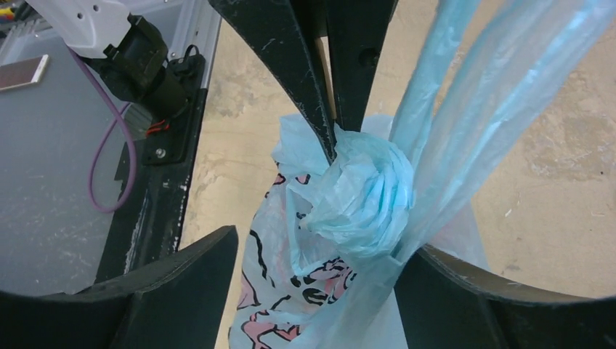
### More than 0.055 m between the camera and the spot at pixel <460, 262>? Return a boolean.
True

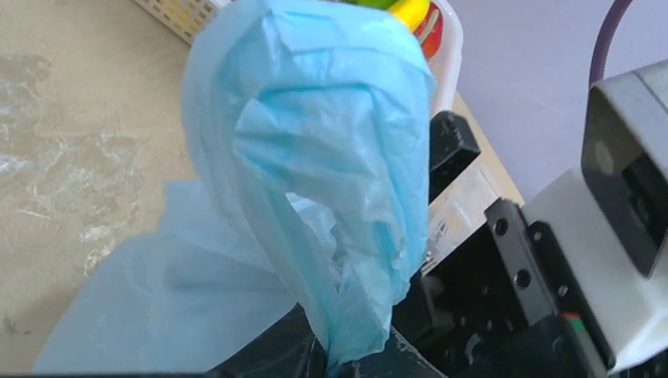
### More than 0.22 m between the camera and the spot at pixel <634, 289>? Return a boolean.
False

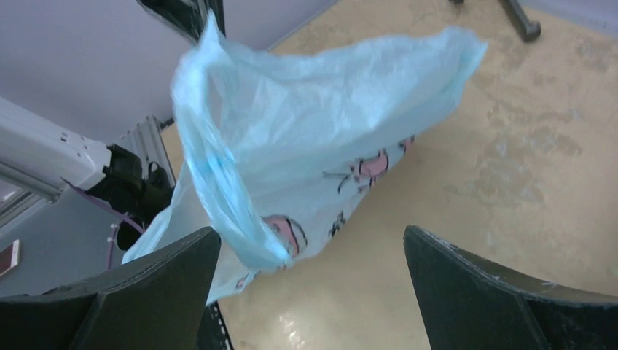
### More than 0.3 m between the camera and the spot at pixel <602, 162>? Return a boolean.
True

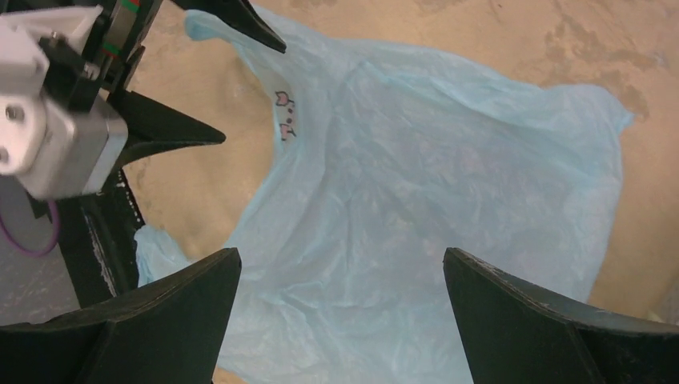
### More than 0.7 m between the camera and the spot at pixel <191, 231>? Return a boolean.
False

